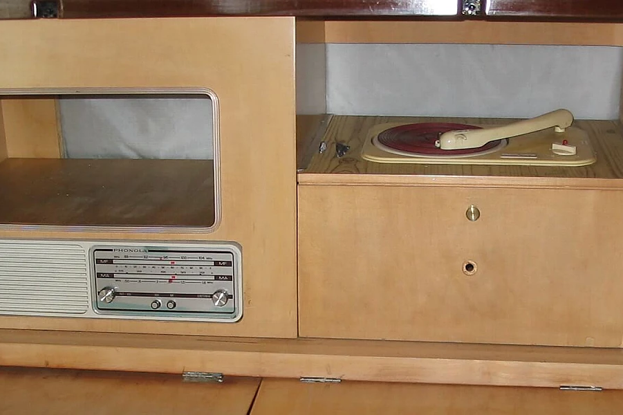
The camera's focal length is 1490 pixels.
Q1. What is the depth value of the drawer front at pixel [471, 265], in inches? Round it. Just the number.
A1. 73

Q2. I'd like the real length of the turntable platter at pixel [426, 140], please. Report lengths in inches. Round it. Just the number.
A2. 7

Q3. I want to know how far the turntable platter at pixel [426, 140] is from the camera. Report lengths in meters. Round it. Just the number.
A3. 1.99

